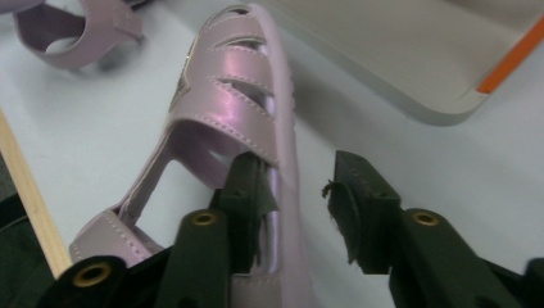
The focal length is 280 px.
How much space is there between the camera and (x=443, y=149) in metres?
0.157

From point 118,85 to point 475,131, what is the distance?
0.774 ft

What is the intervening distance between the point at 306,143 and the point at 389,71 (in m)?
0.072

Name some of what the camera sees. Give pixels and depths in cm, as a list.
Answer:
- white lidded box (397, 51): 18.4 cm

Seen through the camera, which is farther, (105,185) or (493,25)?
(493,25)

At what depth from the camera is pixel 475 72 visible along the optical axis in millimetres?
170

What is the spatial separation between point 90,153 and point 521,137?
0.843 feet

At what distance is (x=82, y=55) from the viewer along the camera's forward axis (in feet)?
0.605

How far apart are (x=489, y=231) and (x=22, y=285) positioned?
1.141 feet

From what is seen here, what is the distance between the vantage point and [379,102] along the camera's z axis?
0.577 feet

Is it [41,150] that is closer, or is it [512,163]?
[512,163]

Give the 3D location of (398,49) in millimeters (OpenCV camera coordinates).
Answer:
(85, -70, 186)

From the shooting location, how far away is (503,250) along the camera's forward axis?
0.429 ft

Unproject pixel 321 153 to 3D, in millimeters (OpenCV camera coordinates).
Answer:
(29, 0, 162)

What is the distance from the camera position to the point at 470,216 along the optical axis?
0.457 ft

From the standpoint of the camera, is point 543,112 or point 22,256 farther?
point 22,256

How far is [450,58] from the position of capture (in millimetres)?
178

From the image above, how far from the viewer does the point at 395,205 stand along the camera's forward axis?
2.81 inches
